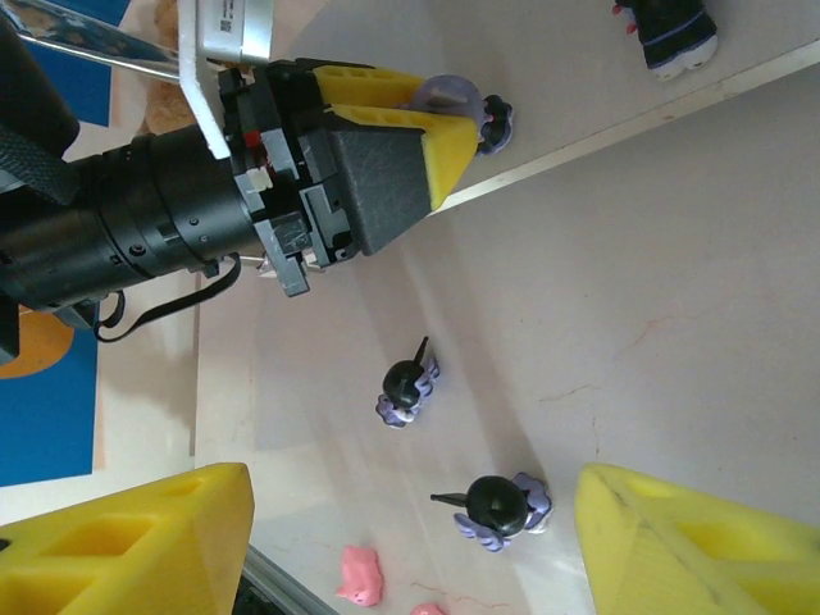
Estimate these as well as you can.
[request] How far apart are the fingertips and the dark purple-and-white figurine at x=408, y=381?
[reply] 261 millimetres
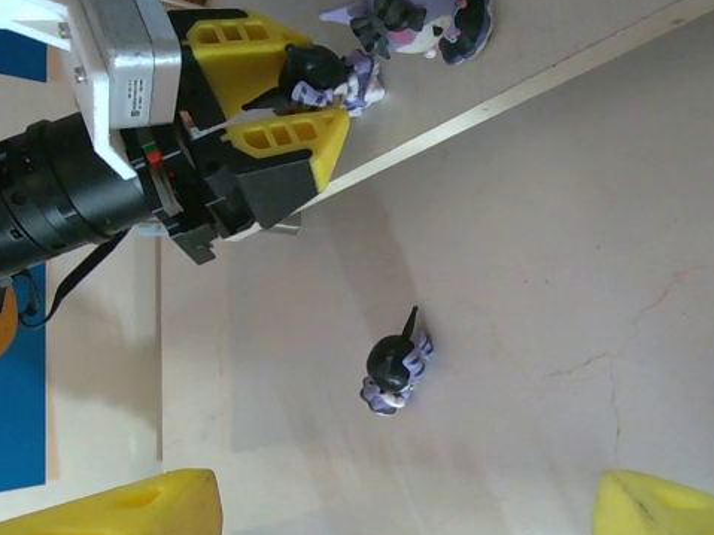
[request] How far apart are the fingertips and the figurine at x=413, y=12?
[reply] 185 millimetres
